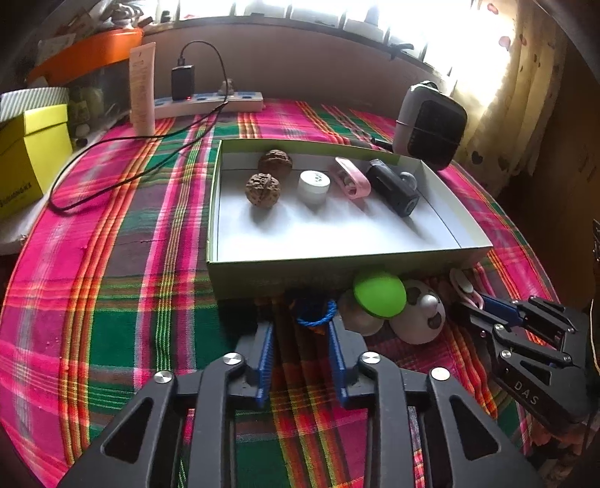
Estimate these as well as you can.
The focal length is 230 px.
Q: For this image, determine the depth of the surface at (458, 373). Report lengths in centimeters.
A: Maybe 12.2 cm.
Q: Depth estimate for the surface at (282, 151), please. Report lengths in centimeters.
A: The surface at (282, 151) sits about 21.3 cm away.
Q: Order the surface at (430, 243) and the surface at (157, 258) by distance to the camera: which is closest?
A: The surface at (157, 258) is closest.
